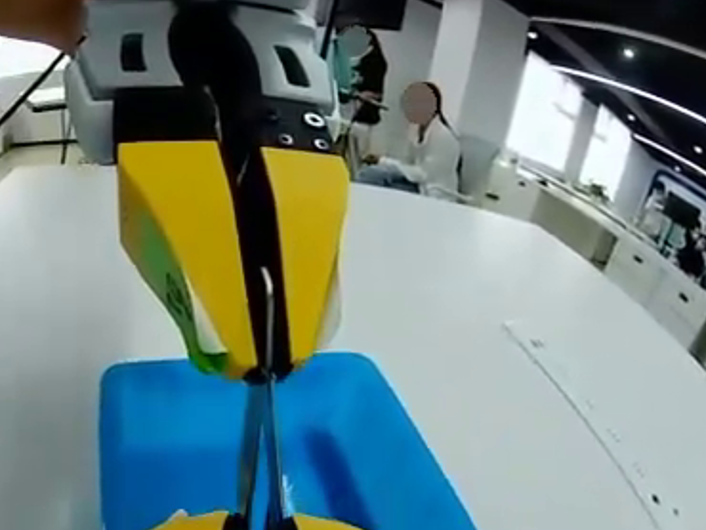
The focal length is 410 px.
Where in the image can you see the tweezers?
(260, 439)

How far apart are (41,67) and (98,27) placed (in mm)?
4526

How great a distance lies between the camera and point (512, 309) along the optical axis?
43.8cm

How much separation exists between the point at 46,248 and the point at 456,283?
1.404 feet

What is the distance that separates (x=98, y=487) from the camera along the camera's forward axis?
129 millimetres

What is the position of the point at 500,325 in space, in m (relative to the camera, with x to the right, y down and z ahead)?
(0.154, 0.055, 0.394)

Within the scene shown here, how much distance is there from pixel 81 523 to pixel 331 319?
0.453 feet

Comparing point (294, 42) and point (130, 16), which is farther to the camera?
point (294, 42)

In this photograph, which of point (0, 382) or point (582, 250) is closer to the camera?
point (0, 382)

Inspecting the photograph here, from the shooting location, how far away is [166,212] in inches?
3.07

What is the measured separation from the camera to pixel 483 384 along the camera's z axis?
0.956ft

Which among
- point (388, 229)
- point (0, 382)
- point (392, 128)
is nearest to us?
point (0, 382)

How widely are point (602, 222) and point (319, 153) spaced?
3120 mm

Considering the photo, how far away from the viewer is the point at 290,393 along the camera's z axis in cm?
17.9

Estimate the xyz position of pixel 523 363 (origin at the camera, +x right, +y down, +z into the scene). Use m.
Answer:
(0.160, 0.082, 0.340)

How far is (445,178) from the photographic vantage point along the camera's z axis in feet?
7.223

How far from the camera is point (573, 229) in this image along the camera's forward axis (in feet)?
9.252

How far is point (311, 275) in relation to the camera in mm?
88
